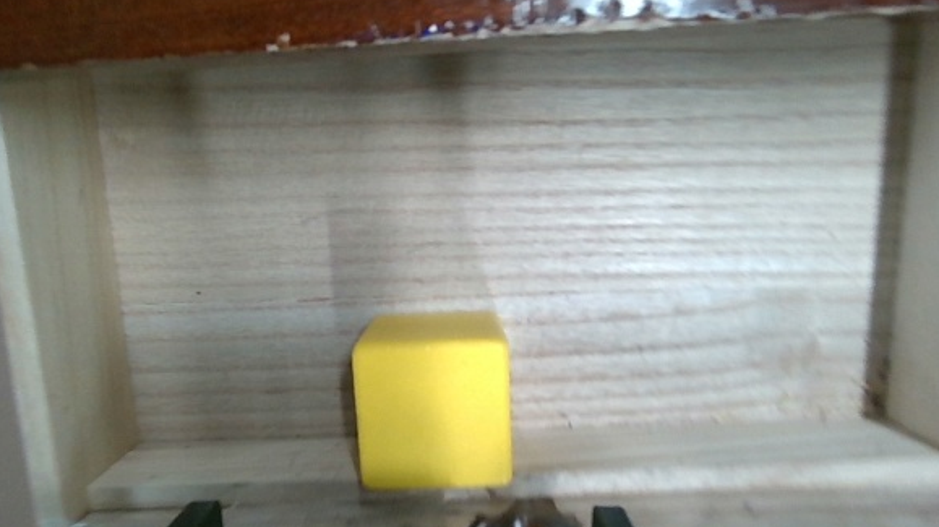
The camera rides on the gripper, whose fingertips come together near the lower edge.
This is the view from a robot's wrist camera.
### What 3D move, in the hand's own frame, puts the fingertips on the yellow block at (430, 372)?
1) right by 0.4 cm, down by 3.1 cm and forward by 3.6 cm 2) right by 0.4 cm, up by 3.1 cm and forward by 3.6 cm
2) right by 0.4 cm, up by 3.1 cm and forward by 3.6 cm

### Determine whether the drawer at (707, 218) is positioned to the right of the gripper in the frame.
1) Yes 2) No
1) Yes

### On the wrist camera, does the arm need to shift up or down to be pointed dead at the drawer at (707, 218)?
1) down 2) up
2) up

